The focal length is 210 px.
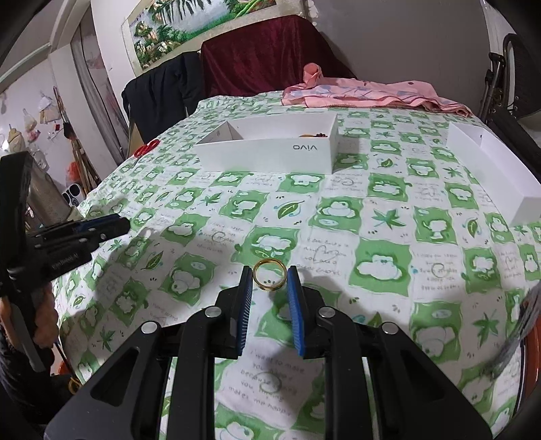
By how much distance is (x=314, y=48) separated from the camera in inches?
20.41

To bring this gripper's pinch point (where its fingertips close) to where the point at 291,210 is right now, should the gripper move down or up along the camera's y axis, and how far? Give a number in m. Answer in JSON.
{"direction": "up", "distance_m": 0.048}

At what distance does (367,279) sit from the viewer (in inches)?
5.04

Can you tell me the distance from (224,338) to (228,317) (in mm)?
11

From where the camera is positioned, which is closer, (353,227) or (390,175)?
(353,227)

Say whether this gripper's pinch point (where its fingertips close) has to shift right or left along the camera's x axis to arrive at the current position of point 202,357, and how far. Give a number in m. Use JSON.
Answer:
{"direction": "left", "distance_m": 0.022}

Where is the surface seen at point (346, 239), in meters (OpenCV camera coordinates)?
(0.062, 0.014, 0.157)

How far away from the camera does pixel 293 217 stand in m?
0.19

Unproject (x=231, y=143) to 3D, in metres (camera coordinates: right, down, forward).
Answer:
(-0.046, -0.098, 0.243)

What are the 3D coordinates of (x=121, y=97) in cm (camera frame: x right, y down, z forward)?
(-122.3, -102.7, 116.7)

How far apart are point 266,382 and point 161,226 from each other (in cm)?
19.5

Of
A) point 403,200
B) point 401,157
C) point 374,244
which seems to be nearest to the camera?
point 374,244

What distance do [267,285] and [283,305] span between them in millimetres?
20

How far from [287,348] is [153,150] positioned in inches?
22.12

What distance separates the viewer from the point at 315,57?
0.54 metres

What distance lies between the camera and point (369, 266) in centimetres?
13.4

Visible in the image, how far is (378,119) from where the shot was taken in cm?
32.0

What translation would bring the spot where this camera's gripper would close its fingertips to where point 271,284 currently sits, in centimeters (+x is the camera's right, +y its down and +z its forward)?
(0.1, 0.8, 1.4)

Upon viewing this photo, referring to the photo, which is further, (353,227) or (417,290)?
(353,227)

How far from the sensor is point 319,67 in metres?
0.51

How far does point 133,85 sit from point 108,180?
0.84 m

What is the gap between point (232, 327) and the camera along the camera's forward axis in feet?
0.24

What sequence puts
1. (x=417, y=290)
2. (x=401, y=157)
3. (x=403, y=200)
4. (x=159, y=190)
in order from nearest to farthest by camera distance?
(x=417, y=290)
(x=403, y=200)
(x=401, y=157)
(x=159, y=190)

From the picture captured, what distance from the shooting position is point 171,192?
0.898 feet

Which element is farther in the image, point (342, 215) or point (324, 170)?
point (324, 170)

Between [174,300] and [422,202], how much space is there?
0.24 metres

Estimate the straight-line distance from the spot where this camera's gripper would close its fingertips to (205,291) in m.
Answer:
0.06
